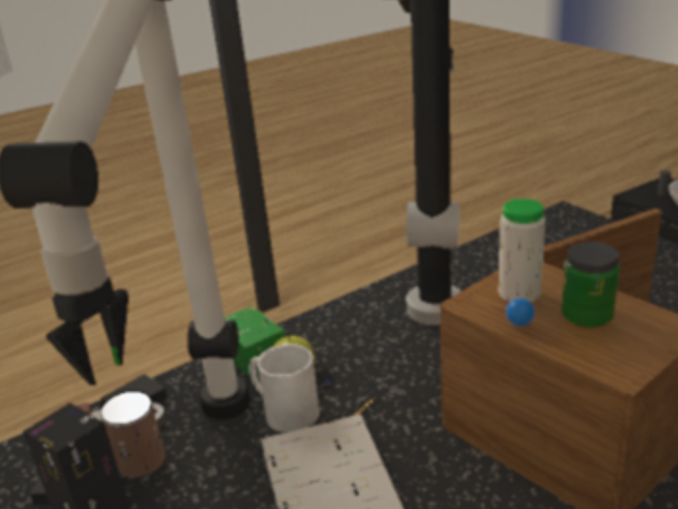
Q1. Next: the spot at (418, 378) or the book seen at (333, 490), which is closer to the camera?
1. the spot at (418, 378)
2. the book seen at (333, 490)
A1. 2

Q2. Next: the jar seen at (589, 283) or the spot at (185, 395), which is closer to the camera?
1. the spot at (185, 395)
2. the jar seen at (589, 283)
A2. 2

Q3. Next: the spot at (433, 287) or the spot at (217, 342), which is closer to the camera?
1. the spot at (433, 287)
2. the spot at (217, 342)
A3. 2

Q4. Please give distance of the can seen at (133, 435) from the book seen at (333, 490).
1. 0.31 metres
2. 0.06 metres
3. 0.11 metres
4. 0.18 metres
A4. 1

Q5. Distance from camera to the spot at (135, 432): does it exceed 0.6 metres?
1. Yes
2. No
A5. 1

